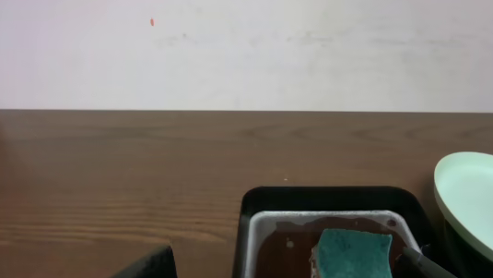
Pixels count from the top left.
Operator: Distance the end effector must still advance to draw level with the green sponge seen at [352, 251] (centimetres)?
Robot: 13.4
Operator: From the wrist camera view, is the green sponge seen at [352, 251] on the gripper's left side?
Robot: no
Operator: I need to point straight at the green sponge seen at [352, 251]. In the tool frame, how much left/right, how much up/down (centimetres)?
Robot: right: 6.0, down: 12.3
